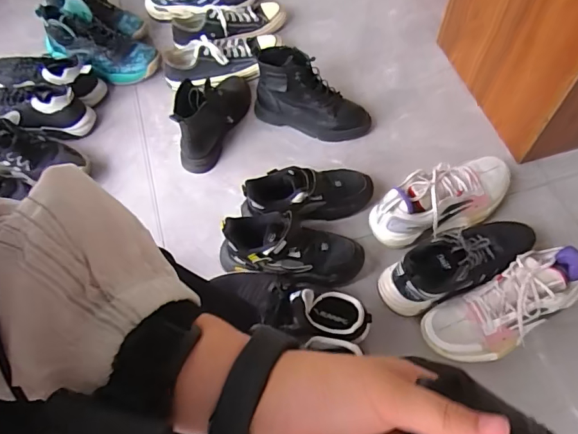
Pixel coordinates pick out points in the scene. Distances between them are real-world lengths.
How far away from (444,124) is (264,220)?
48.9cm

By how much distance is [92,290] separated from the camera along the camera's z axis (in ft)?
0.85

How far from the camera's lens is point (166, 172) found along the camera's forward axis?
3.382ft

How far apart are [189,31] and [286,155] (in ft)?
1.39

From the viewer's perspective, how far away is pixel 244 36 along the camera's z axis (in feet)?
3.77

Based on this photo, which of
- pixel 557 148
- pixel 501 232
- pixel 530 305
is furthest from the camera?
pixel 557 148

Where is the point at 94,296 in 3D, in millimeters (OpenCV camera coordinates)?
(-109, 45, 259)

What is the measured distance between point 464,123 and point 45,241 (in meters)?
0.95

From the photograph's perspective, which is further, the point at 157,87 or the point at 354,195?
the point at 157,87

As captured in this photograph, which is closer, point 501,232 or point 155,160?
point 501,232

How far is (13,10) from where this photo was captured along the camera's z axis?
1375 millimetres

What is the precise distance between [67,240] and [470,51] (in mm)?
1054

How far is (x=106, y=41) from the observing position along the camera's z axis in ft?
3.67

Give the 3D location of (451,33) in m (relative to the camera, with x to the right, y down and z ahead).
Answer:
(0.393, -0.445, 1.117)

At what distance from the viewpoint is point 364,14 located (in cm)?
123.9

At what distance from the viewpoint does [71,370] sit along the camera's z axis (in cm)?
25.5

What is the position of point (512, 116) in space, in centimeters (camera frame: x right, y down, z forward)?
(48.0, -21.6, 98.9)

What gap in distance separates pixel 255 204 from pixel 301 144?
24.7 centimetres

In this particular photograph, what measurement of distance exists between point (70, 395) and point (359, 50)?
3.529 ft

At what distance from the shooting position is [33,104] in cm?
101.7

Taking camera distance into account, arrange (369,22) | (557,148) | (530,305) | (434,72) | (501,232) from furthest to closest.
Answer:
(369,22) → (434,72) → (557,148) → (501,232) → (530,305)

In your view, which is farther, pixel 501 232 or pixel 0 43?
pixel 0 43

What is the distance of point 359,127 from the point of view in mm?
1010
